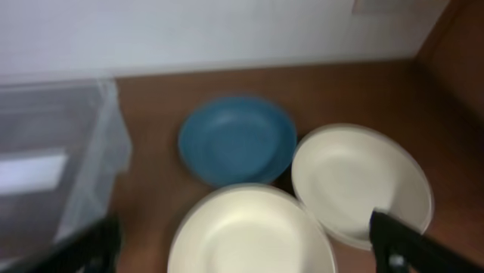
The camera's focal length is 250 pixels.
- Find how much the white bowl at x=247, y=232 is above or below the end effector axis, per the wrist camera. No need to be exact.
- 8 inches down
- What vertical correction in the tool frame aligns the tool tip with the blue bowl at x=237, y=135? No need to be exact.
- 5 inches down
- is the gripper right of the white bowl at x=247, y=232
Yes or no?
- no
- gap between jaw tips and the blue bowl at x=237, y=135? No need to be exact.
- approx. 15 inches
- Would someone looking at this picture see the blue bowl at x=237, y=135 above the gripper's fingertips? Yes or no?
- yes
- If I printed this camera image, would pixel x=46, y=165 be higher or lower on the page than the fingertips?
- higher
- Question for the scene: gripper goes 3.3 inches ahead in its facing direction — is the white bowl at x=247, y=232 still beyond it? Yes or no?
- yes
